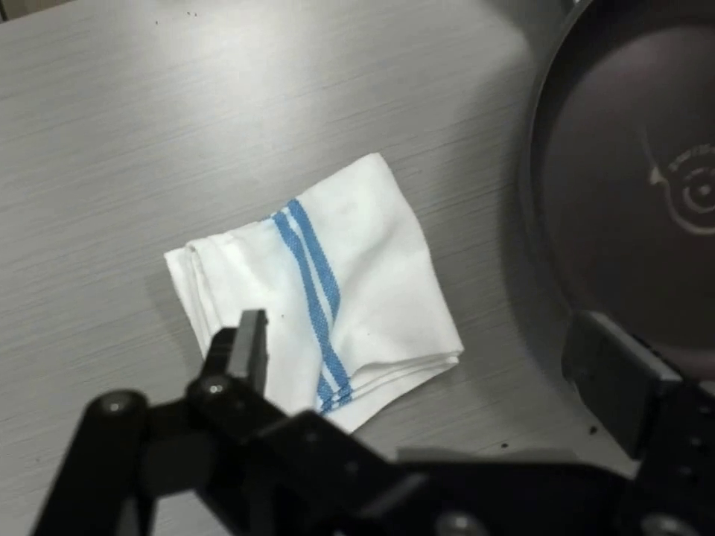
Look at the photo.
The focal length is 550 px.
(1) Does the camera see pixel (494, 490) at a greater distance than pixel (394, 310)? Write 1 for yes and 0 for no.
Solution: 0
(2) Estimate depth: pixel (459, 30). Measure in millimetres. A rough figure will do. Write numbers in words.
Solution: Four hundred one millimetres
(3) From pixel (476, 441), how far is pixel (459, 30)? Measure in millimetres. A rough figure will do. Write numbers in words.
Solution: Two hundred ninety-four millimetres
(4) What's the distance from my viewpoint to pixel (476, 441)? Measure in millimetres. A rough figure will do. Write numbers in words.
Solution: Three hundred ninety-four millimetres
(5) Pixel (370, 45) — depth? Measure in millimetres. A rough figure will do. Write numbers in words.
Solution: Three hundred ninety-four millimetres
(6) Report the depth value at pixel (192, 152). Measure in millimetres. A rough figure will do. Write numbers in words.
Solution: Three hundred seventy-eight millimetres
